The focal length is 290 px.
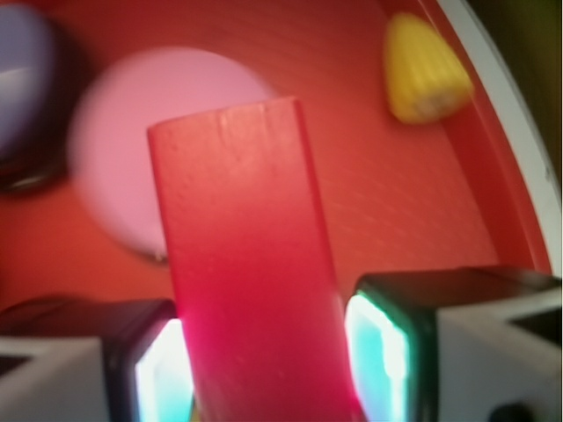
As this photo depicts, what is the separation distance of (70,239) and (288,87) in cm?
12.2

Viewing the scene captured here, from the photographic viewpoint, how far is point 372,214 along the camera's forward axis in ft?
0.451

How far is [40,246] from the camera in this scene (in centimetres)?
12.5

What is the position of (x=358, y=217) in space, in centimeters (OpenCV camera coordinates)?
(4.3, 0.1, 13.7)

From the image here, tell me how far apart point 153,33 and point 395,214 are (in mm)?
145

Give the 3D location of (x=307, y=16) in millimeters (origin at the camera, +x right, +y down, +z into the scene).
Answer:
(20, -99, 139)

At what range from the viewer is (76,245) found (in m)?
0.127

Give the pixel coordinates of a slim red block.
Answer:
(247, 265)

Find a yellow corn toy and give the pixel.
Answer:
[424, 69]

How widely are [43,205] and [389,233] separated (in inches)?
6.35

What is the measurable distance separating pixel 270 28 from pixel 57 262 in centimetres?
14.9

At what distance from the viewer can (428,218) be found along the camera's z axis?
0.457ft

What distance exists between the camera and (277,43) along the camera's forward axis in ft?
0.452

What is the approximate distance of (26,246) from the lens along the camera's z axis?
0.410 feet

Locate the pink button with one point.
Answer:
(133, 132)

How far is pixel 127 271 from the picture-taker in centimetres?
12.8

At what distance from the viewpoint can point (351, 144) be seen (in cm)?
13.8
